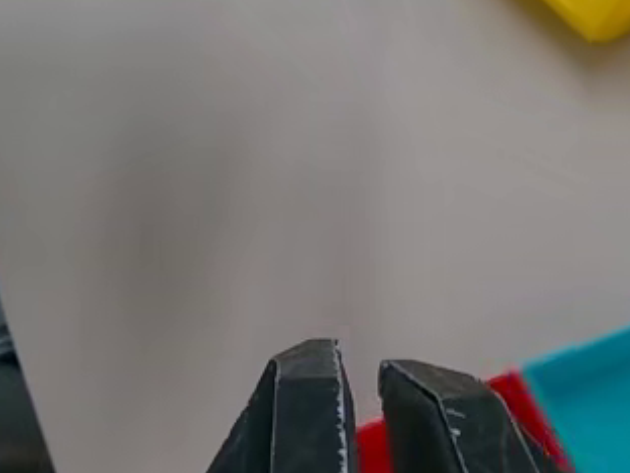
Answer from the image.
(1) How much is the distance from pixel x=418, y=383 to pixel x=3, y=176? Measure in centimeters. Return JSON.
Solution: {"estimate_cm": 31.8}
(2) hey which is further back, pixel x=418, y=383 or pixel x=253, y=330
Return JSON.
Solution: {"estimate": "pixel x=253, y=330"}
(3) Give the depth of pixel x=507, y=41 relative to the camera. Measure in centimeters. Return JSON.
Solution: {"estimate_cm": 39.0}
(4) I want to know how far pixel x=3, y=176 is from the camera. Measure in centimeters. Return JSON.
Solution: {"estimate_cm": 35.9}
